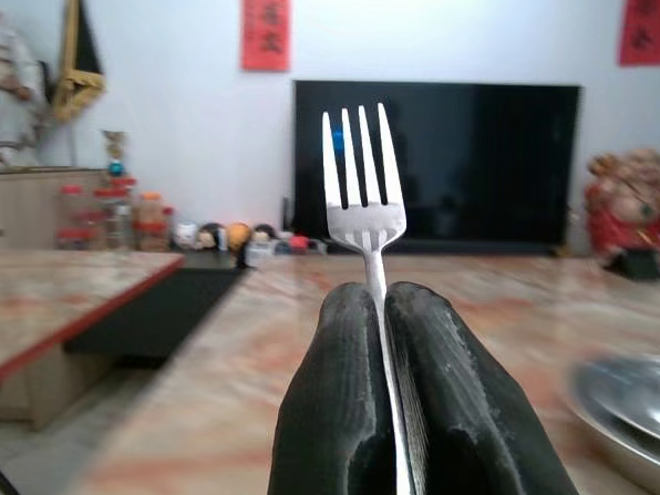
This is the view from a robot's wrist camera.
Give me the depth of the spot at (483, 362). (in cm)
About 6.8 cm.
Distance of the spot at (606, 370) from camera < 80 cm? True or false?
True.
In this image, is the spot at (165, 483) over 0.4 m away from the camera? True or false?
False.
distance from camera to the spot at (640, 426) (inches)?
About 11.0 in.
